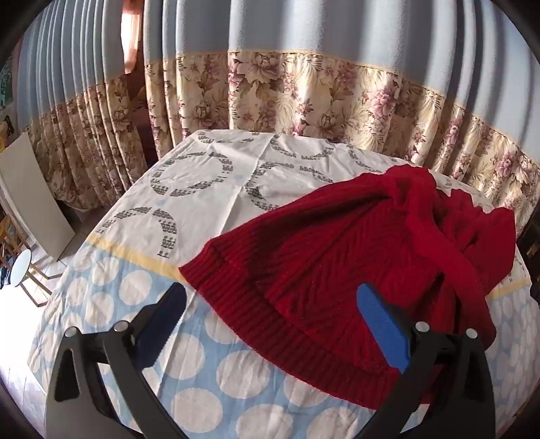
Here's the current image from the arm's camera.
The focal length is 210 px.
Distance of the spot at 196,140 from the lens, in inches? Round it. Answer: about 19 inches
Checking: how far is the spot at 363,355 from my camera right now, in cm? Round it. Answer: about 15 centimeters
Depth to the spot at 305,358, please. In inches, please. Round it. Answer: about 6 inches
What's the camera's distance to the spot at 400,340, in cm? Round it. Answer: about 6 centimeters
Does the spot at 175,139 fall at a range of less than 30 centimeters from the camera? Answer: no
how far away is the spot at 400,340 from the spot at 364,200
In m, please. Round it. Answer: about 0.28 meters
